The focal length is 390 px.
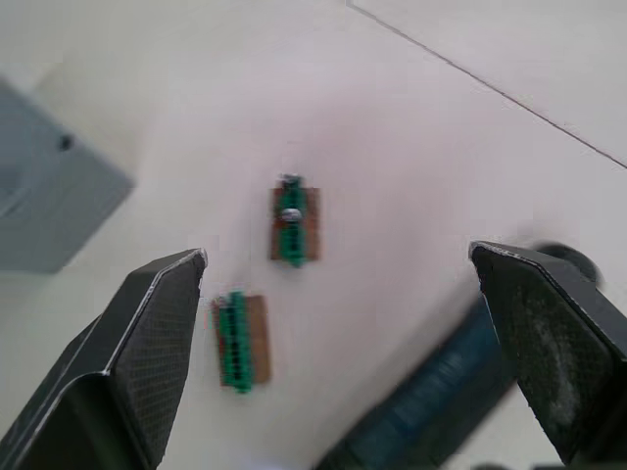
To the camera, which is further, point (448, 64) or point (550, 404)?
point (448, 64)

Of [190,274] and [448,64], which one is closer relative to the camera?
[190,274]

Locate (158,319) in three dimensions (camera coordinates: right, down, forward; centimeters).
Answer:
(-2.9, 1.6, 7.1)

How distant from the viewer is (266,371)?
0.629ft

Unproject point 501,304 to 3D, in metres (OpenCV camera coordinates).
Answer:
(0.043, 0.016, 0.087)

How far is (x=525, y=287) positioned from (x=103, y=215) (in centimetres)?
23.0

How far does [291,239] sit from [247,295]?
38 millimetres

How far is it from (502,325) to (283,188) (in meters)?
0.15

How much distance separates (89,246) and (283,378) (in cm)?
14.0

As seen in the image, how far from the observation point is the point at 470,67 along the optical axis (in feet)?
0.78

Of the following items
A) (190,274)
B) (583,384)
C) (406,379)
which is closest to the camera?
(583,384)

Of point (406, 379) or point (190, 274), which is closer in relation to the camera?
point (190, 274)

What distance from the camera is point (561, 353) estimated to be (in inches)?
2.62

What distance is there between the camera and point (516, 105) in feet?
0.74

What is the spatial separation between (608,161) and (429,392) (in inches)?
6.49

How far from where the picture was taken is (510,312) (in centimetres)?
8.3

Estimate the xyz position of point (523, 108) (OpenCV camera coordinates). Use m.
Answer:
(0.124, -0.074, 0.225)

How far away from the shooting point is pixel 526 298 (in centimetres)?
7.6

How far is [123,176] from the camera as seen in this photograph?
0.744 ft

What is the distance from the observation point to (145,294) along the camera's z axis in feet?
0.23

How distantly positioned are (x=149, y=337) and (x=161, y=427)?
1.8 centimetres

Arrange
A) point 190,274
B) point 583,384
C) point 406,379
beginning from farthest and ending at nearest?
point 406,379 > point 190,274 > point 583,384

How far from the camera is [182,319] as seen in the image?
0.09 metres
